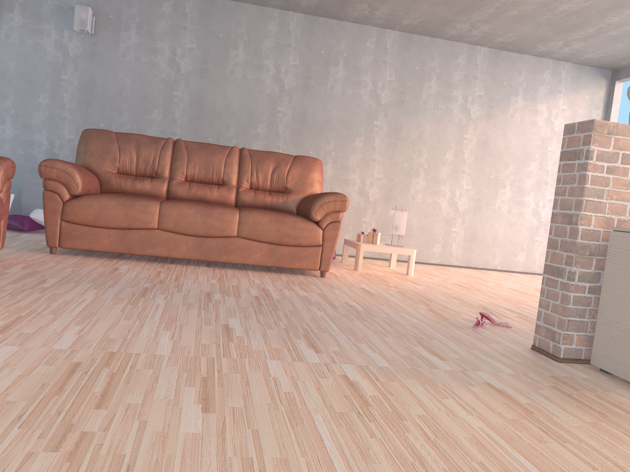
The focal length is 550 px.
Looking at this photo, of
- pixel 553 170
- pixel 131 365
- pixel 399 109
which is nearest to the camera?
pixel 131 365

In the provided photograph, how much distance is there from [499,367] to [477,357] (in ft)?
0.39

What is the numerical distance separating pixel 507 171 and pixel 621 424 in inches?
192

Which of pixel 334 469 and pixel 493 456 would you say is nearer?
pixel 334 469

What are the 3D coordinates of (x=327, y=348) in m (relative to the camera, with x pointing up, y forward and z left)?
(-0.45, 2.18, -0.05)

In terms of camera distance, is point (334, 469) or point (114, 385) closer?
point (334, 469)

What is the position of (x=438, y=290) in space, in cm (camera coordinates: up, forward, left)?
(-42, 418, -95)

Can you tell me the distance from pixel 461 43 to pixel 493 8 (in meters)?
1.07

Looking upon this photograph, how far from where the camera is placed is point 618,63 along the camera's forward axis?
19.9 feet

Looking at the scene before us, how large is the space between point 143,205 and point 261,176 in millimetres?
1163

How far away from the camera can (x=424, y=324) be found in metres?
2.86

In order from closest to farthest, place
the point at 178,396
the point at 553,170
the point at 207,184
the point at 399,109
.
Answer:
the point at 178,396 → the point at 207,184 → the point at 399,109 → the point at 553,170

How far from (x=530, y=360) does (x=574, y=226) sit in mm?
611

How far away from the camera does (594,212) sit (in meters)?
2.35

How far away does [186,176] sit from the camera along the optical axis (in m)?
4.54

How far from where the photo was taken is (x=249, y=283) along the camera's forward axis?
11.5 feet

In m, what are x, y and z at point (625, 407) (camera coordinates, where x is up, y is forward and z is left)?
(-0.59, 1.86, -1.06)

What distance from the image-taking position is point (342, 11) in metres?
5.43

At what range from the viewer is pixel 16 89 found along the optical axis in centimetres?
518

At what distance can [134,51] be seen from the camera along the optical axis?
536 centimetres

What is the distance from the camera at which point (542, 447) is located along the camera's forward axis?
1.44m

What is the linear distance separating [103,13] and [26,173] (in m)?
1.70
